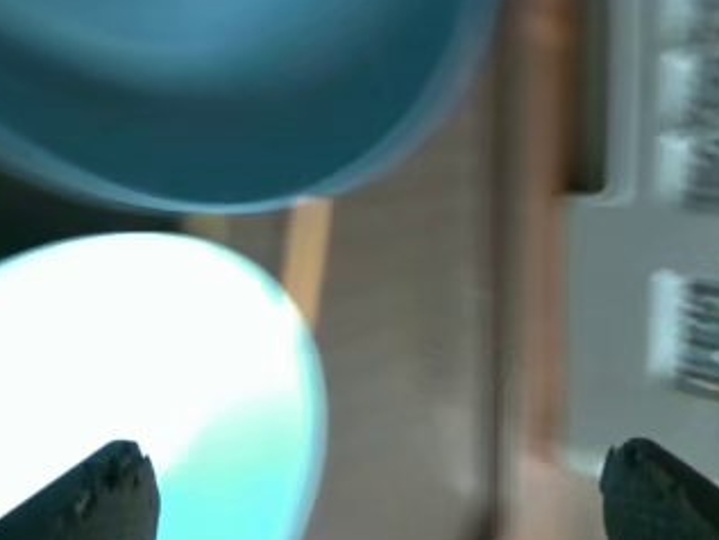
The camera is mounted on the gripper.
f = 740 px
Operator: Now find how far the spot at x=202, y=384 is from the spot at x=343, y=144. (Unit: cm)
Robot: 8.4 cm
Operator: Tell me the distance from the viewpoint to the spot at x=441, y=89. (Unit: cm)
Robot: 21.5 cm
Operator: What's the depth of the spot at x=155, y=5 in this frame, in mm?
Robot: 208 mm
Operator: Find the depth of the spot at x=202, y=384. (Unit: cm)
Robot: 22.4 cm
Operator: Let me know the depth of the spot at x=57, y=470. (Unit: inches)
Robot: 8.1 in
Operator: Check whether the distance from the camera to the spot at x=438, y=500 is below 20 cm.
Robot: nope
